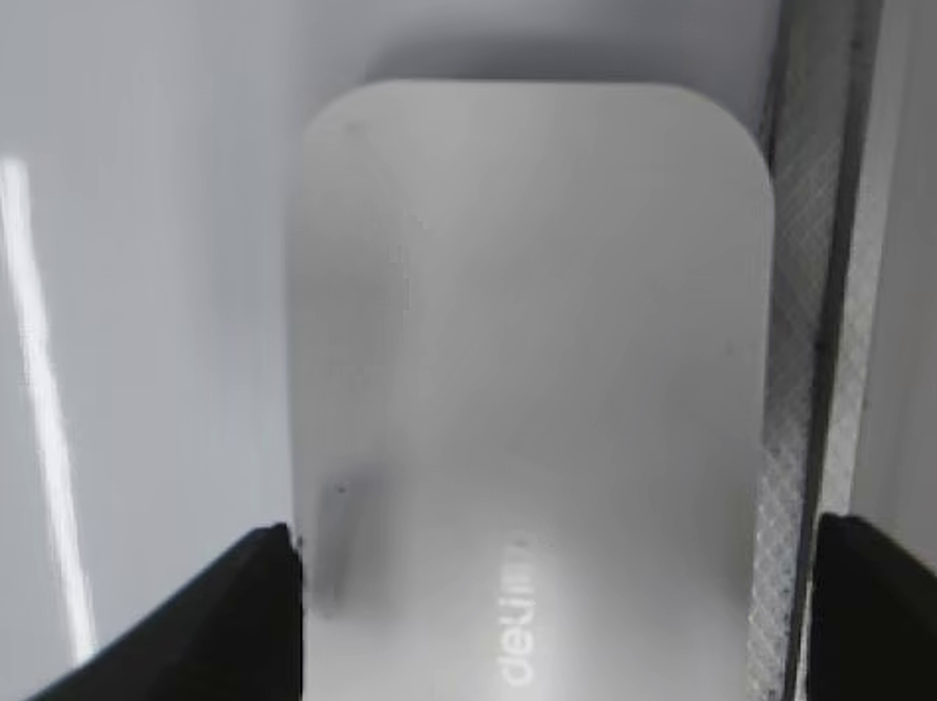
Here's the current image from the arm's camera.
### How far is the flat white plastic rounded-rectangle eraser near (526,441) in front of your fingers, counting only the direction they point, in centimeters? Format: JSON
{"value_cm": 0.9}

